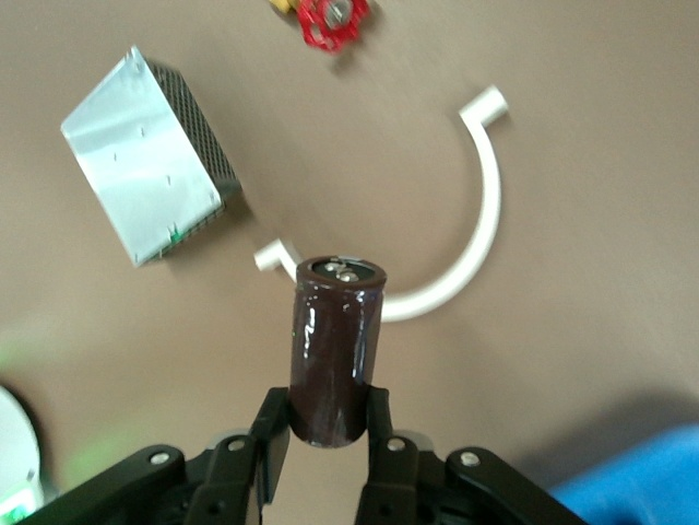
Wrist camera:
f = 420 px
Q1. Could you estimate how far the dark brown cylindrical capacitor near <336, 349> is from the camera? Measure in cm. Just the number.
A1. 14.1

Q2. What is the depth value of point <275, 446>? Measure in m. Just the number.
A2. 0.133

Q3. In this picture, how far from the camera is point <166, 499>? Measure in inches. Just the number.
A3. 4.1

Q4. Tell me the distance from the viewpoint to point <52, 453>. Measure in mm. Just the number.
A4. 447

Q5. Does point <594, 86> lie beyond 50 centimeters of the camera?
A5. No

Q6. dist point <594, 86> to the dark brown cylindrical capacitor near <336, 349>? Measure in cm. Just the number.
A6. 22.7

